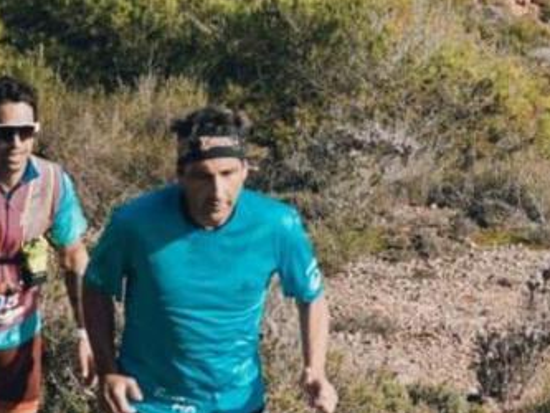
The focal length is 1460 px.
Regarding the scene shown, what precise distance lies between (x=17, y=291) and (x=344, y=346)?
15.8 feet

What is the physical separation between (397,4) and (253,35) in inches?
83.2

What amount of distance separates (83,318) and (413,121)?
981 centimetres

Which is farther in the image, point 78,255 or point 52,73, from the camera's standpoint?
point 52,73

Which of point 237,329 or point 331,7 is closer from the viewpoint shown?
point 237,329

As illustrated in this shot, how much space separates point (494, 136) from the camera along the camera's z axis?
15.0 metres

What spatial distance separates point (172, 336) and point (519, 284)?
7.59 meters

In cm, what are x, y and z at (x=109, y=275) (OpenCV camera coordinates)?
(-54, 22, 476)

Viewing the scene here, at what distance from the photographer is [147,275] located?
4.63 meters

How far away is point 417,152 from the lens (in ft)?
45.8

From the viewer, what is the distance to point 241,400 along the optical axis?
482cm

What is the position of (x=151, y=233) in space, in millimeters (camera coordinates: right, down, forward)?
(-393, 86, 4635)

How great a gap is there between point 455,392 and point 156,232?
14.6ft

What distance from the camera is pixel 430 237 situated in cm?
1250

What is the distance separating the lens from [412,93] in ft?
48.6

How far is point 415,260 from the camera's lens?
12.1 metres

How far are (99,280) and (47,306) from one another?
2.73 metres

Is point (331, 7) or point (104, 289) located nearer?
point (104, 289)

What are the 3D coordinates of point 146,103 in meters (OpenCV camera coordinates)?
(-1.21, -0.97, 13.64)

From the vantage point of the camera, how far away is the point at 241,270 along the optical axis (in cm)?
466

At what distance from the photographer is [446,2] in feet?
67.6
